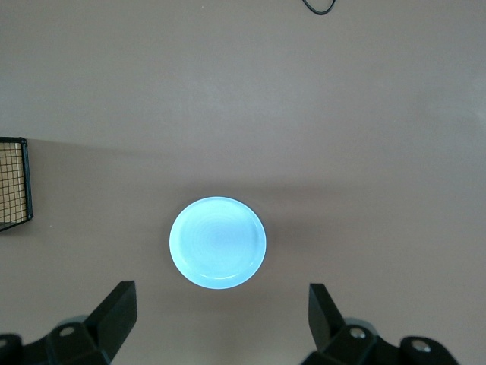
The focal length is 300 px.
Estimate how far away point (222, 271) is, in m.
0.59
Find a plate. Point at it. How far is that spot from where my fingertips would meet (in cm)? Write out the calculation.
Where the fingertips would meet: pixel (225, 290), depth ≈ 16.4 cm
Plate: pixel (218, 243), depth ≈ 58.0 cm
Ahead = object depth − fingertip depth = 58.0 − 16.4 = 41.6 cm
Right of the fingertips ≈ -4.2 cm
Down from the fingertips ≈ 5.8 cm
Distance = √(ahead² + right² + down²) = √(41.6² + (-4.2)² + 5.8²) = 42.2 cm
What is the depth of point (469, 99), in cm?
54.2
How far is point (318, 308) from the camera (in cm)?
12.7
